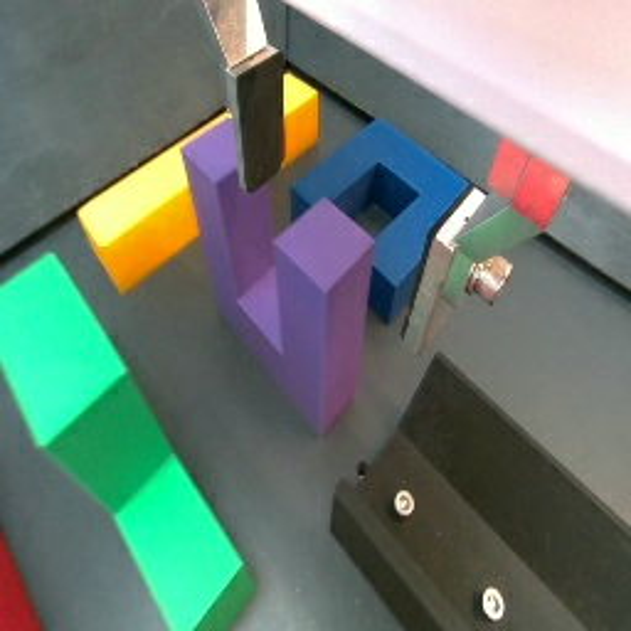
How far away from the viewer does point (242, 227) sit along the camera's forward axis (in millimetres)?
203

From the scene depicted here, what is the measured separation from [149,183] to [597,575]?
1.010ft

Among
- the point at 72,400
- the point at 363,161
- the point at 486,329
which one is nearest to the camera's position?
the point at 72,400

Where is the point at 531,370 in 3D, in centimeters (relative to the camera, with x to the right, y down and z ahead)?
(14.3, 2.5, 24.5)

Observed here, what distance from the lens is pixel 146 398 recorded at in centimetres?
23.8

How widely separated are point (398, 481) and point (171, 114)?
0.301 meters

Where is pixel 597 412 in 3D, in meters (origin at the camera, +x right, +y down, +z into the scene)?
(0.176, 0.043, 0.232)

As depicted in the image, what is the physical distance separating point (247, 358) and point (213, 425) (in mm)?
39

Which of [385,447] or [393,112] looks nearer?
[385,447]

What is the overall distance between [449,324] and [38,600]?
26.1 cm

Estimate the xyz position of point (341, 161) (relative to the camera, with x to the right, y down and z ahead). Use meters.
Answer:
(0.026, -0.090, 0.296)

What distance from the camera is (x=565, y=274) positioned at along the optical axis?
28.2 centimetres

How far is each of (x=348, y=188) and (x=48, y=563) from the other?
24.9 cm

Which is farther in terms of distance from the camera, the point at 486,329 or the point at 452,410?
the point at 486,329

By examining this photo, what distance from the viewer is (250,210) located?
20.1cm

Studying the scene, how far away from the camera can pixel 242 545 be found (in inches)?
7.83

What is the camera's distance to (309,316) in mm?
165

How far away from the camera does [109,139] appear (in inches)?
12.60

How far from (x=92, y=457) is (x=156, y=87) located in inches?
11.16

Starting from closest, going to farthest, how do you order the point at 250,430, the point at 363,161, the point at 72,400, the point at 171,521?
the point at 72,400
the point at 171,521
the point at 250,430
the point at 363,161

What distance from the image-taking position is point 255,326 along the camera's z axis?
8.80 inches

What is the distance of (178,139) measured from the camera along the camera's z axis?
357 mm

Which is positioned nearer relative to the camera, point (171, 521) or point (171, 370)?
point (171, 521)
